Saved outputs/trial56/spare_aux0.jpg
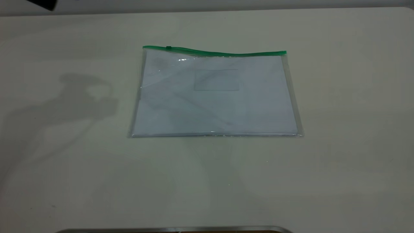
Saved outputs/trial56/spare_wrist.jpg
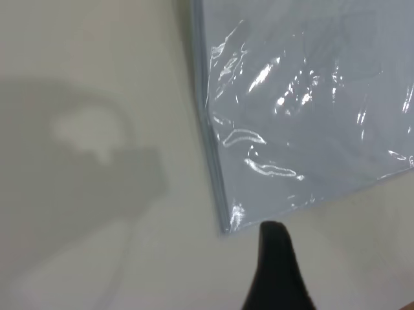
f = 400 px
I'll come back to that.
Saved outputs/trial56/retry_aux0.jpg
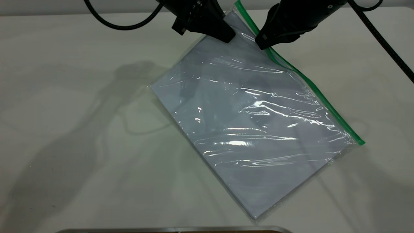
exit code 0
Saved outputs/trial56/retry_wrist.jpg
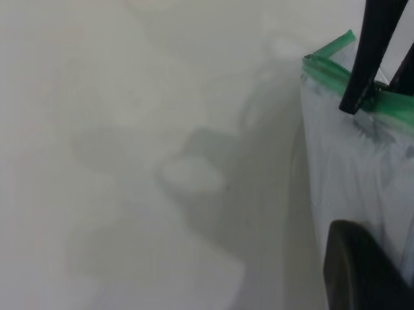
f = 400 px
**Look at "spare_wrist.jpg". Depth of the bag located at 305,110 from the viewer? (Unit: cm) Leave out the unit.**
39.5

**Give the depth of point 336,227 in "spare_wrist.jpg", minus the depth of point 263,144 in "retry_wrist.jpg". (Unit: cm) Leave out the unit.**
9.2

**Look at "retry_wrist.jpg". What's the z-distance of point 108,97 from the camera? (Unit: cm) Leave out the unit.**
35.0

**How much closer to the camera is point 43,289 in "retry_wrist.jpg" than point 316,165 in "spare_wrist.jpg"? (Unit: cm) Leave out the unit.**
15.3

